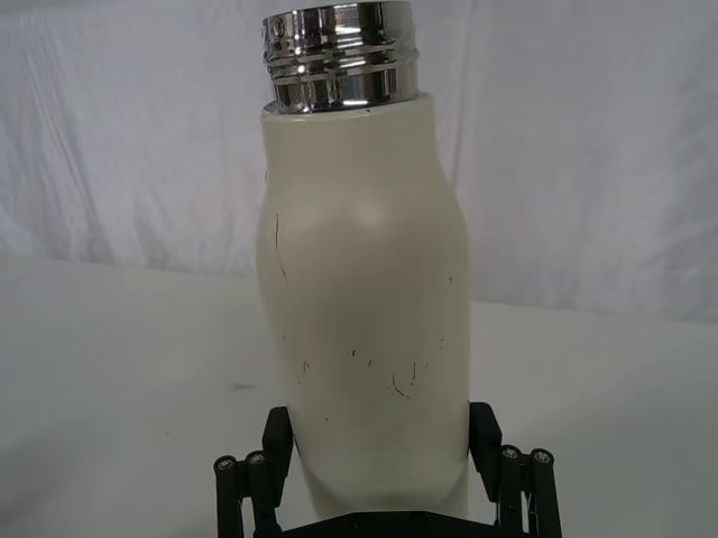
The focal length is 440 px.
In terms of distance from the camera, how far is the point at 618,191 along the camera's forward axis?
389mm

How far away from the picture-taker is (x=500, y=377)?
32.4 cm

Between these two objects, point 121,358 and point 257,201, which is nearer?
point 121,358

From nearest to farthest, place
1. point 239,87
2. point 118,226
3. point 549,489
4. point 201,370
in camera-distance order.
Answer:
point 549,489 → point 201,370 → point 239,87 → point 118,226

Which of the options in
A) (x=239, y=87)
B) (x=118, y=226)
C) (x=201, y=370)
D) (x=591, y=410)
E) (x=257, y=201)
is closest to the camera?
(x=591, y=410)

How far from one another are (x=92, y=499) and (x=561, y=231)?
1.383ft

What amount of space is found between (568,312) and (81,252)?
680 mm

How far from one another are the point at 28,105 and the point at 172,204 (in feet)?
0.780

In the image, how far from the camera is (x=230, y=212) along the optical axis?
0.542 m

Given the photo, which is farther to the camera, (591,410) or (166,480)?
(591,410)

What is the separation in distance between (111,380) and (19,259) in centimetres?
40.0

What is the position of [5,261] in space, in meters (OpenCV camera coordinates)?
(-0.508, -0.020, 0.622)

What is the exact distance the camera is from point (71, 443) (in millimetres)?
298

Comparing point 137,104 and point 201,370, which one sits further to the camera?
point 137,104

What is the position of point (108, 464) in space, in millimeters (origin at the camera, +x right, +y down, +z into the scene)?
(-162, 120, 279)

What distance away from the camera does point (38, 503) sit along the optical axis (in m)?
0.257

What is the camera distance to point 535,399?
29.9 cm

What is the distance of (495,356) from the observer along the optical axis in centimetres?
34.5

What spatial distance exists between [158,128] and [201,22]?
0.136 metres

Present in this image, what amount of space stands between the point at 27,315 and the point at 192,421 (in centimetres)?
30.0

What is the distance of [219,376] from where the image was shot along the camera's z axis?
35.0 centimetres

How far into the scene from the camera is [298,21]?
0.324 feet

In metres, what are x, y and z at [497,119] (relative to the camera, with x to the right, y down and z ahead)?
(0.120, -0.140, 0.392)
